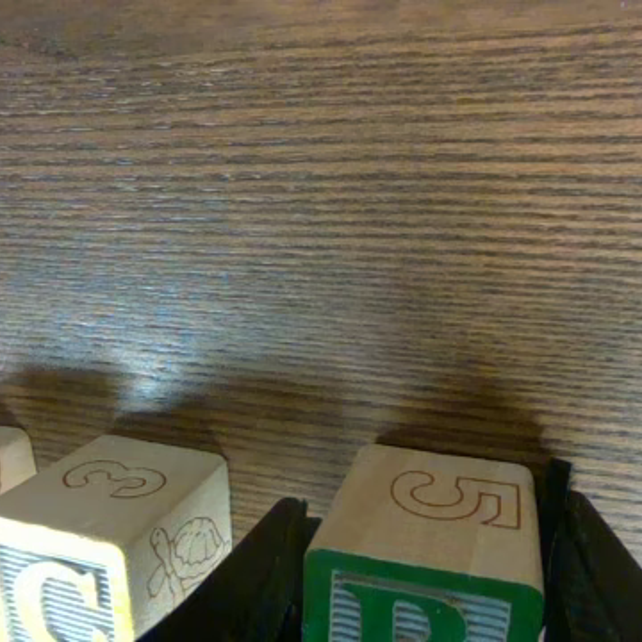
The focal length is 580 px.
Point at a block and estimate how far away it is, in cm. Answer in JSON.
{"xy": [425, 553], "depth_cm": 7.5}
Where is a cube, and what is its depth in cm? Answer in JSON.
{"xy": [104, 537], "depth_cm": 8.7}
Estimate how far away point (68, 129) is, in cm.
10.4
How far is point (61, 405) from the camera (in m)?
0.121
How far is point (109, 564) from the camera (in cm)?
8.7
